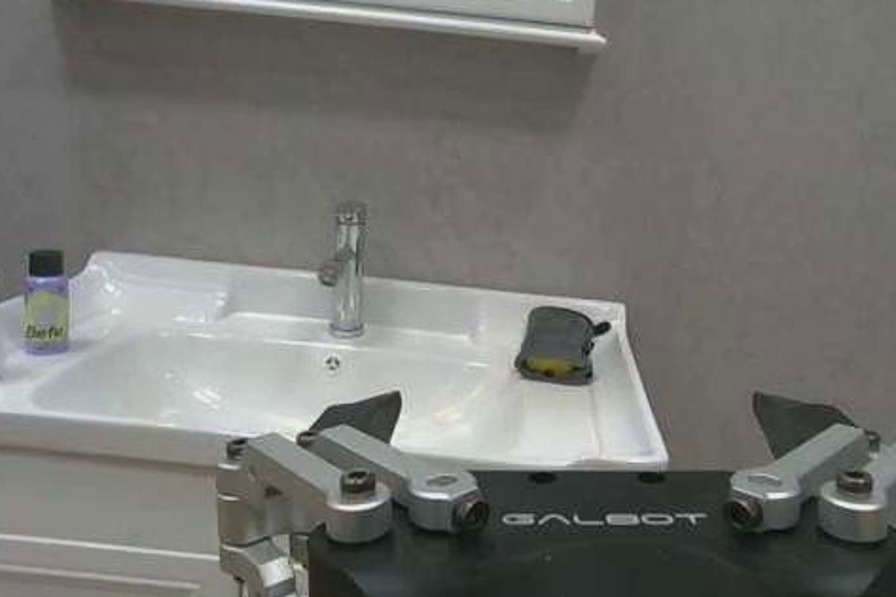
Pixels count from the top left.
The distance separating the small dark grey folded towel at x=555, y=345 and the yellow-green label at x=46, y=302 is roughly 61.2 centimetres.
Measured across, the small dark grey folded towel at x=555, y=345 comes to 9.3 centimetres.
The small dark grey folded towel at x=555, y=345 lies at roughly 98.0 centimetres from the camera.
